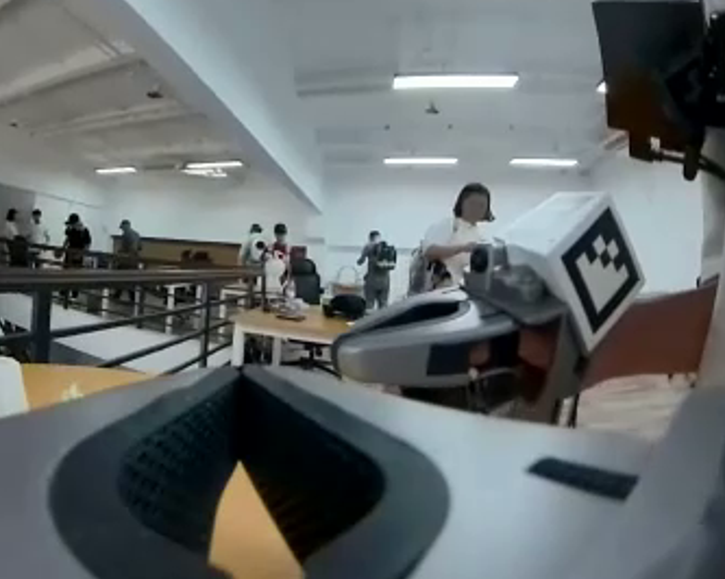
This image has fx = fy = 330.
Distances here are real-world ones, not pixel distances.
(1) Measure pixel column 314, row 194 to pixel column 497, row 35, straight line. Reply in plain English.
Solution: Somewhere around 3.36 metres.
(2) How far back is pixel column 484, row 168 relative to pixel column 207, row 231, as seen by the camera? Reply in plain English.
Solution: Looks like 1.02 metres.
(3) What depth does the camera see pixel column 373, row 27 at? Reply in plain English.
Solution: Estimated at 2.79 metres.
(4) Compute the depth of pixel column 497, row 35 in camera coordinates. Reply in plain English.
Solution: 3.02 metres, roughly.
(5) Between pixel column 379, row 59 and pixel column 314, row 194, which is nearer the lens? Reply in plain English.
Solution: That would be pixel column 379, row 59.
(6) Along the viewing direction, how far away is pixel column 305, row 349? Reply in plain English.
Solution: Looks like 3.09 metres.
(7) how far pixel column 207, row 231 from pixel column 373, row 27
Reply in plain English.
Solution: I get 4.18 metres.
